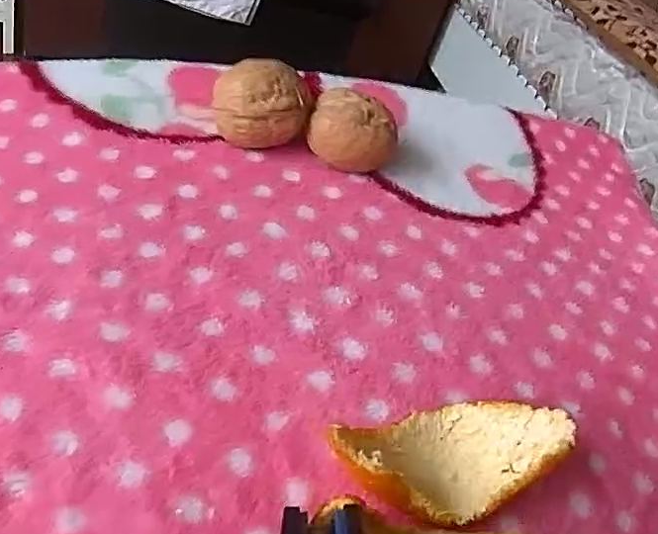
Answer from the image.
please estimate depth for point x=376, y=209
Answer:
Around 231 mm
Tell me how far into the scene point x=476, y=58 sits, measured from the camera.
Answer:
Around 1183 mm
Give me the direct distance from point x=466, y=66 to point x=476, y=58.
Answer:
Around 43 mm
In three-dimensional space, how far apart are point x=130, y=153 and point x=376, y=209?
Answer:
Around 94 mm
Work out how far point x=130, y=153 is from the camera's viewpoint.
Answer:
Around 213 mm
